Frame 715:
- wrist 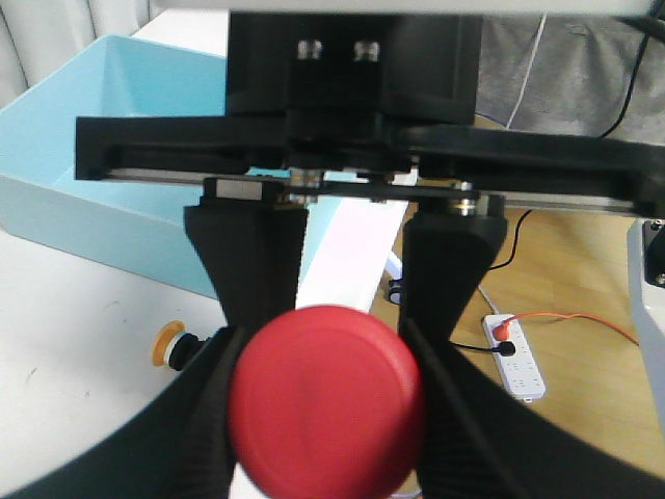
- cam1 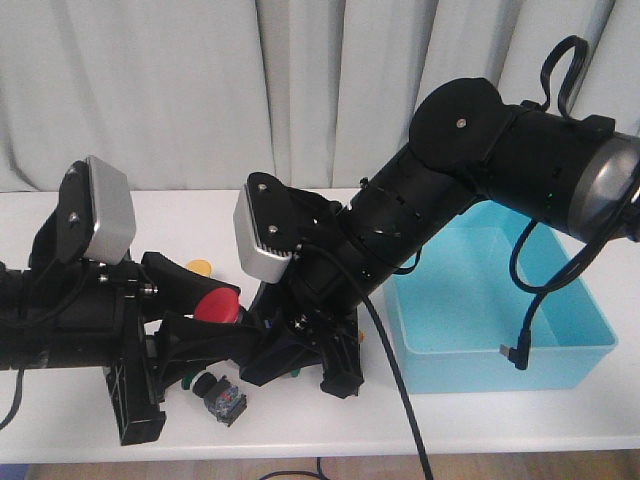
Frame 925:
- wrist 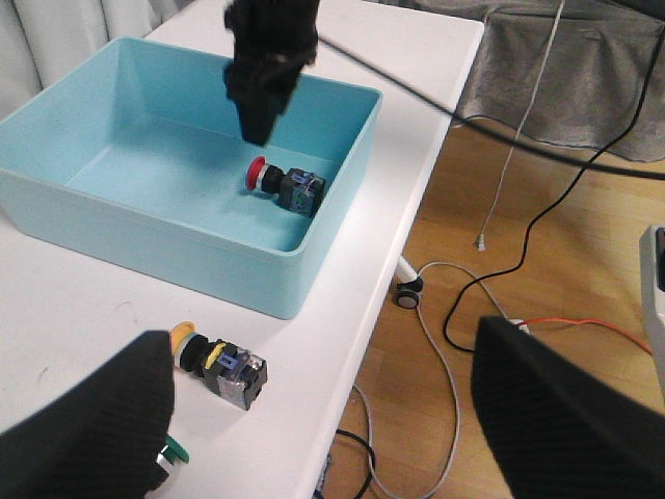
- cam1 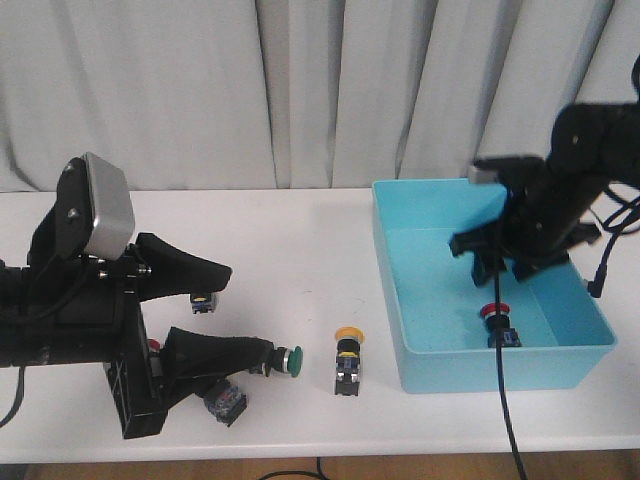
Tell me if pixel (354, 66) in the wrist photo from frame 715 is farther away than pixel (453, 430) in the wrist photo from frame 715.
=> yes
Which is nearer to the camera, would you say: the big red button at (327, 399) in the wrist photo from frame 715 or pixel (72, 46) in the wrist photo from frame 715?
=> The big red button at (327, 399) in the wrist photo from frame 715 sits closer.
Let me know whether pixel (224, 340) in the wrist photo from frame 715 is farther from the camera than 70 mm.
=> yes
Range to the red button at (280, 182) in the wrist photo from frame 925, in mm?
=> Close to 521 mm.
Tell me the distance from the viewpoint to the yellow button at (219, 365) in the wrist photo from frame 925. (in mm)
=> About 374 mm from the camera.
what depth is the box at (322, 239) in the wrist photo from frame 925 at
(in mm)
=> Roughly 426 mm.
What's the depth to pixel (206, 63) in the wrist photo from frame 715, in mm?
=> 583 mm, roughly.
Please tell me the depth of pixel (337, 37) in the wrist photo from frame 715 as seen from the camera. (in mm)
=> It's about 107 mm away.
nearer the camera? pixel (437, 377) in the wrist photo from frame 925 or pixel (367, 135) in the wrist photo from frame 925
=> Pixel (367, 135) in the wrist photo from frame 925, it seems.
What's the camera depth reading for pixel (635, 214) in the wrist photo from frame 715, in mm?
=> Looks like 129 mm.
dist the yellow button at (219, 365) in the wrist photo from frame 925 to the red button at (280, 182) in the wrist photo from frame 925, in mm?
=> Just about 210 mm.
